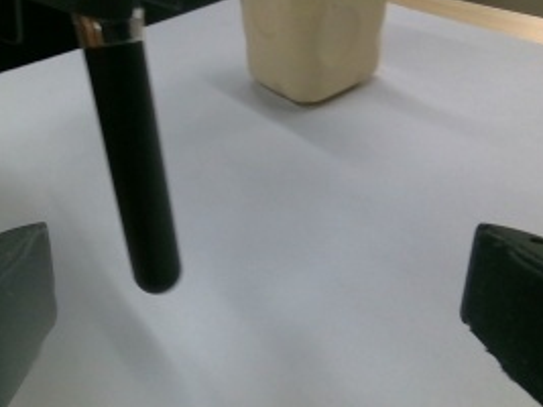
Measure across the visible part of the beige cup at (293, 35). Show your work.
Physical size ≈ 9.5 cm
Opposite edges: (245, 35), (381, 35)
Apparent size = 381 - 245 = 136 px
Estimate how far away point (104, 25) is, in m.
0.107
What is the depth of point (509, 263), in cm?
8.0
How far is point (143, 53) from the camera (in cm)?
11.8
